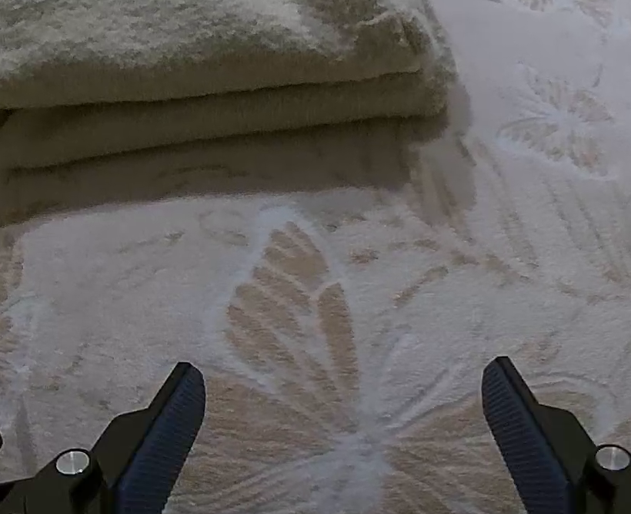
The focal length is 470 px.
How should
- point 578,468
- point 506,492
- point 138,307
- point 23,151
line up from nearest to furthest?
1. point 578,468
2. point 506,492
3. point 138,307
4. point 23,151

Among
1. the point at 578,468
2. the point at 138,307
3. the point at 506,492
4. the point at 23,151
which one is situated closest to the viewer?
the point at 578,468

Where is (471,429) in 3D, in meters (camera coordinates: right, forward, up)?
(0.047, 0.134, -0.053)

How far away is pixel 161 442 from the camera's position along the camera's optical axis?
3.56 inches

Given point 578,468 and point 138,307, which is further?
point 138,307

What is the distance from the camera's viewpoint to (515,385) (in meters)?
0.100

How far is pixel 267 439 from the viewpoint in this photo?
0.138 m

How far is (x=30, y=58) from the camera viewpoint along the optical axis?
0.168m

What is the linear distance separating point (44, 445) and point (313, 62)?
172 millimetres

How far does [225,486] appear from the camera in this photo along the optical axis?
0.130m

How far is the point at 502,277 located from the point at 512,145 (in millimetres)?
66

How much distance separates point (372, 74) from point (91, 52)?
0.117m

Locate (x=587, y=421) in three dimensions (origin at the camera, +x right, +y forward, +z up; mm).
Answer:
(87, 129, -54)

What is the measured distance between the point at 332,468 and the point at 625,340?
4.33 inches

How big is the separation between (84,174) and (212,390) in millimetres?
120

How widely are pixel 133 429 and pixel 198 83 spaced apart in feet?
0.455

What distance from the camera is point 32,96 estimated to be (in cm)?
17.6

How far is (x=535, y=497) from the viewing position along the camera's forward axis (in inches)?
3.05

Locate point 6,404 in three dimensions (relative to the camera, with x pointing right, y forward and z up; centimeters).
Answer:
(-11.7, 14.6, -5.6)

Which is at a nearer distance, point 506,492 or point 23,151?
point 506,492

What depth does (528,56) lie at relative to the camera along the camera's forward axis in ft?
0.734

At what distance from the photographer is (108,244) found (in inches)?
6.97
